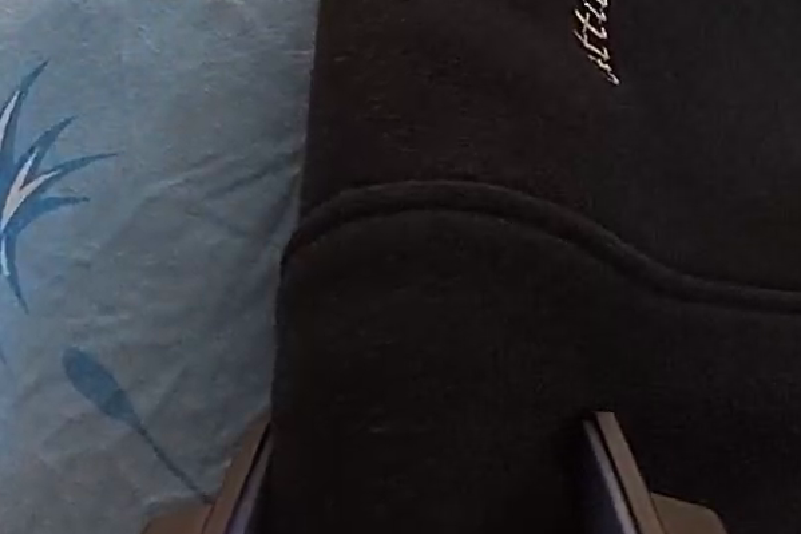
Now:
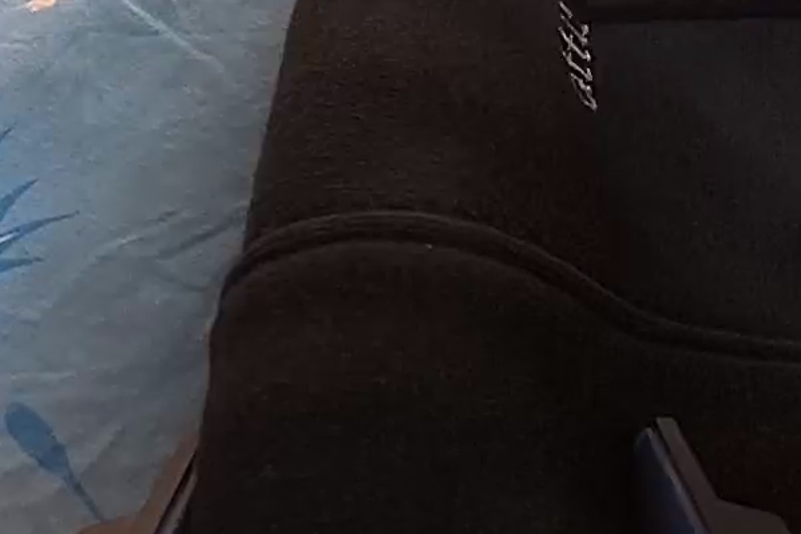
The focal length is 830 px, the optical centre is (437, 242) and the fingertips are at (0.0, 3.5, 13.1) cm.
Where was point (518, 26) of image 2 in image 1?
out of view
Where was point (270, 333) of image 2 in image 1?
[360, 294]
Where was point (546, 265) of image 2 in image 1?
[593, 236]
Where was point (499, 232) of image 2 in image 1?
[555, 205]
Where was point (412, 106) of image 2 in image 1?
[466, 73]
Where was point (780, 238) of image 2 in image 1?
[774, 206]
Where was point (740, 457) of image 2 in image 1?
[752, 406]
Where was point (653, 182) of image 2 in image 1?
[671, 147]
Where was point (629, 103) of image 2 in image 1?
[643, 73]
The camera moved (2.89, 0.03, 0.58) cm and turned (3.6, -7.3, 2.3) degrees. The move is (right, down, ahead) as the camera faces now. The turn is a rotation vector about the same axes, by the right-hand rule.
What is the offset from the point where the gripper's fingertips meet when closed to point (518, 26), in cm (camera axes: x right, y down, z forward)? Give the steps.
In image 1: out of view, so can't triangulate
Estimated depth ≈ 16.8 cm
Right of the camera = (x - centre x) × depth / focal length = (518 - 437) × 16.8 / 830 = 1.6 cm
Down from the camera = (y - centre y) × depth / focal length = (26 - 242) × 16.8 / 830 = -4.4 cm
From the fingertips = (right, down, depth) - fingertips = (1.6, -4.4, 16.8) - (0.0, 3.5, 13.1) = (1.6, -7.9, 3.7) cm
Between the fingers? no
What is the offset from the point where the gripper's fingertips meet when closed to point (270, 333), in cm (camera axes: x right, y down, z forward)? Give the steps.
In image 1: (360, 294)
Lens distortion: small
With the camera's turn undone = (360, 294) rotated by (-3.6, 7.3, -2.3) degrees = (469, 347)
Parallax in x = 469 - 270 = 199 px
Pixels from centre = 469 - 437 = 32 px
Depth = (focal length × move right - pixels from centre × move ahead) / parallax = (830 × 2.89 - 32 × 0.58) / 199 = (2398.7 - 18.56) / 199 = 2380.14 / 199 = 12.0 cm
Right of the camera = (x - centre x) × depth / focal length = (270 - 437) × 12.0 / 830 = -2.4 cm
Down from the camera = (y - centre y) × depth / focal length = (333 - 242) × 12.0 / 830 = 1.3 cm
From the fingertips = (right, down, depth) - fingertips = (-2.4, 1.3, 12.0) - (0.0, 3.5, 13.1) = (-2.4, -2.2, -1.1) cm
Between the fingers? no
